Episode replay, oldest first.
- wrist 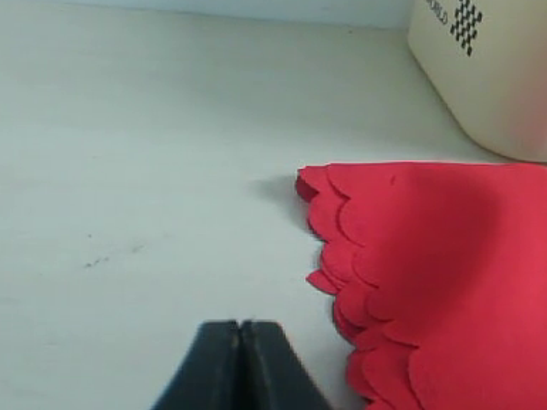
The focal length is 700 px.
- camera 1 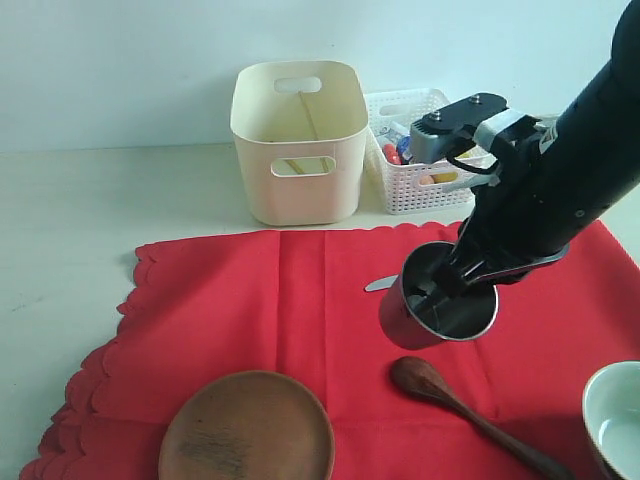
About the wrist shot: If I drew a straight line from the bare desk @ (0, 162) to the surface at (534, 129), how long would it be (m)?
Approximately 0.355 metres.

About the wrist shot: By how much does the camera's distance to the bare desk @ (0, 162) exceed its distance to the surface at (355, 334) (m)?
Approximately 0.076 metres.

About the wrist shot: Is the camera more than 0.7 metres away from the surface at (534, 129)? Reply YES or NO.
NO.

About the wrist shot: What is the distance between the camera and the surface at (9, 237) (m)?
Approximately 0.376 metres.

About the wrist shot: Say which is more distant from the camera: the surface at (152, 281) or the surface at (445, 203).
The surface at (445, 203).

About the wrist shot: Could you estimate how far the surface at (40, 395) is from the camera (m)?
Approximately 0.301 metres.

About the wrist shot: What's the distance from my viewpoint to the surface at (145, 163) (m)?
Approximately 0.449 metres.

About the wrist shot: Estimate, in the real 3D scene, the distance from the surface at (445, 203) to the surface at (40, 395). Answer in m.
Approximately 0.256 metres.

